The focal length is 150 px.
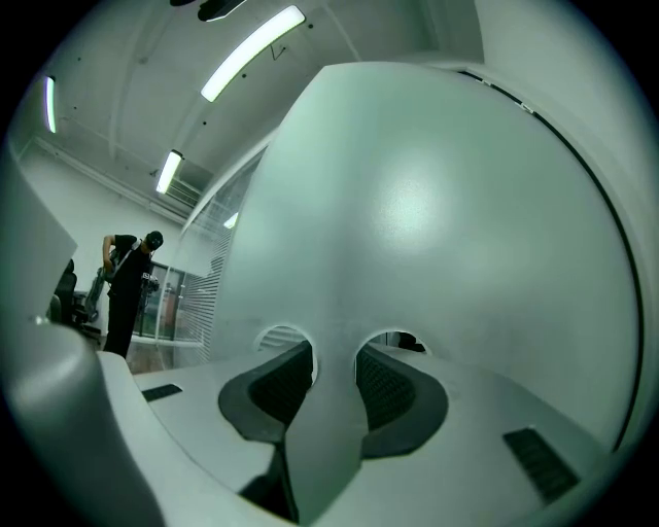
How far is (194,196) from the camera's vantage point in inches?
101.37

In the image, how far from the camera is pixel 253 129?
6.309 ft

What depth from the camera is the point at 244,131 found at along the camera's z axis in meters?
1.928

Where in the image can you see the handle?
(335, 402)

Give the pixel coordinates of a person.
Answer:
(128, 288)

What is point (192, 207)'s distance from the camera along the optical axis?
277.1 cm

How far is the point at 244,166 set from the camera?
124.1 centimetres

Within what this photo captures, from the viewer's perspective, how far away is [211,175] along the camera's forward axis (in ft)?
8.474
